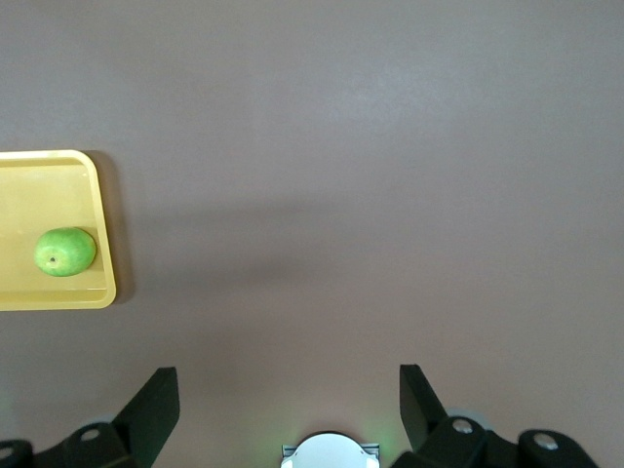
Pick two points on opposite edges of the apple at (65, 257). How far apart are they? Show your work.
Real size ≈ 7.7 cm
Opposite edges: (65, 227), (65, 276)
Size in pixels = 276 - 227 = 49 px
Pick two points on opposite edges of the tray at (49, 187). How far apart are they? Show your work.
Real size ≈ 26.8 cm
Opposite edges: (54, 150), (58, 308)
Size in pixels = √((58 - 54)² + (308 - 150)²) = 158 px
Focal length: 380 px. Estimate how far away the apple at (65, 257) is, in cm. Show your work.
Distance from the camera = focal length × real size / size in pixels = 380 × 7.7 / 49 = 59.7 cm
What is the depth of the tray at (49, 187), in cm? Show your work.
Distance from the camera = focal length × real size / size in pixels = 380 × 26.8 / 158 = 64.5 cm
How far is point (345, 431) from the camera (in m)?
0.708
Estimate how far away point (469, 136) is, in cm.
57.1
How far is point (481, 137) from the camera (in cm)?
57.1
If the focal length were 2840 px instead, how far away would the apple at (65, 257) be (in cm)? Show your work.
Distance from the camera = focal length × real size / size in pixels = 2840 × 7.7 / 49 = 446.3 cm
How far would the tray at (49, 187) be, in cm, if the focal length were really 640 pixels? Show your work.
Distance from the camera = focal length × real size / size in pixels = 640 × 26.8 / 158 = 108.6 cm
